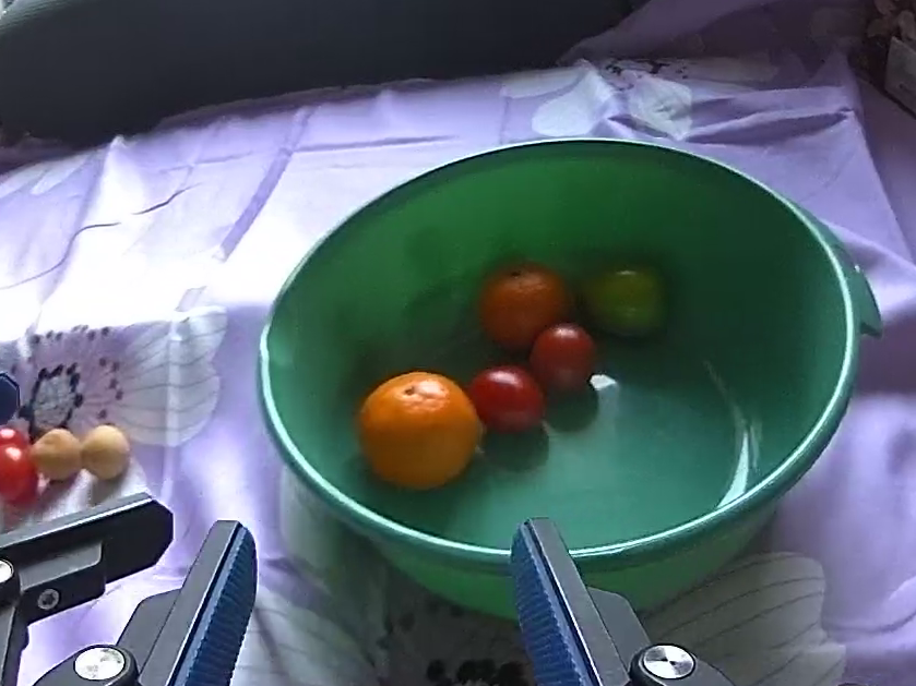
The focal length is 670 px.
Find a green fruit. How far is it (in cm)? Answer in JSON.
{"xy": [625, 300], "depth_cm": 27.5}
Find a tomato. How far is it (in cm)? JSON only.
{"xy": [503, 394], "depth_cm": 25.8}
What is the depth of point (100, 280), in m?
0.410
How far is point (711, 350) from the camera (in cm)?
25.9
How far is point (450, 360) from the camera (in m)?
0.304
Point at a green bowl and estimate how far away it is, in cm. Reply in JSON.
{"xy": [655, 472], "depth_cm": 23.8}
